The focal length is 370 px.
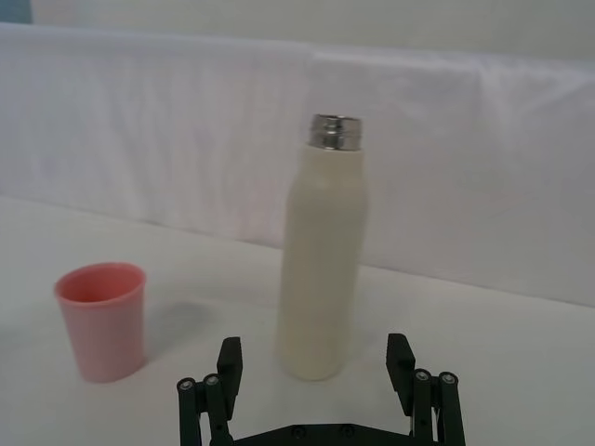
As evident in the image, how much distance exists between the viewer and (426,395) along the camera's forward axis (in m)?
0.14

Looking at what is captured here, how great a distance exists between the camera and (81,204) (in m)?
0.66

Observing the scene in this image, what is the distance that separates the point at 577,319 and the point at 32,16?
3.326 ft

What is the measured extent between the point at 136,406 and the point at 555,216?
1.683ft

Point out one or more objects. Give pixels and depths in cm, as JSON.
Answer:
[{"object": "cup lid", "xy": [336, 133], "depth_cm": 26.3}, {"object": "thermos", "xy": [324, 265], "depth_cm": 28.6}]

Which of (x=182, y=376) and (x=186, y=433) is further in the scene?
(x=182, y=376)

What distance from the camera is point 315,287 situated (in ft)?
0.96

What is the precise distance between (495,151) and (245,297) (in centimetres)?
35.9

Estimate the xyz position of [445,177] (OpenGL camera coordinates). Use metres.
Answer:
(0.192, 0.067, -0.481)

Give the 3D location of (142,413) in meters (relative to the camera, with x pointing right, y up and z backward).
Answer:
(-0.122, -0.143, -0.281)

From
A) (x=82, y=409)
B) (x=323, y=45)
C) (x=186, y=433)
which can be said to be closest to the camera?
(x=186, y=433)

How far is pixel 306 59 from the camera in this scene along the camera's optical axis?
0.47 metres

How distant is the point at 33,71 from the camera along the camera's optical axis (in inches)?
22.69

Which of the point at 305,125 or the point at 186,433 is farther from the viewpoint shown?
the point at 305,125

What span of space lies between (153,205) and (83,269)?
319 millimetres

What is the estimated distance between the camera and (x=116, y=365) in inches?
11.95

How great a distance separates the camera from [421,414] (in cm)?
13.6

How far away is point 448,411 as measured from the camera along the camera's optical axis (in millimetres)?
136
